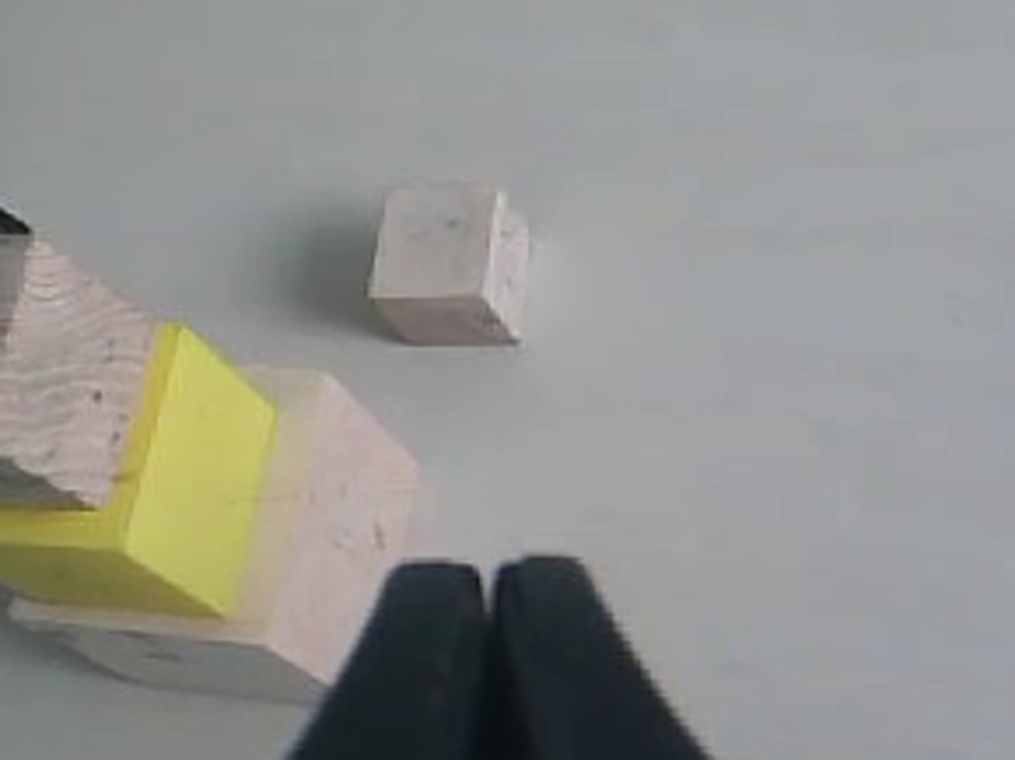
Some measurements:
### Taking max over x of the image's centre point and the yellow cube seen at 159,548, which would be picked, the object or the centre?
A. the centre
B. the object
A

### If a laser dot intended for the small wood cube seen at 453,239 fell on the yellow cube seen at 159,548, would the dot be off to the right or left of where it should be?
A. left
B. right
A

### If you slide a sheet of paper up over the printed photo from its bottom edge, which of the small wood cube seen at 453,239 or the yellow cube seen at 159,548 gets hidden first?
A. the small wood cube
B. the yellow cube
B

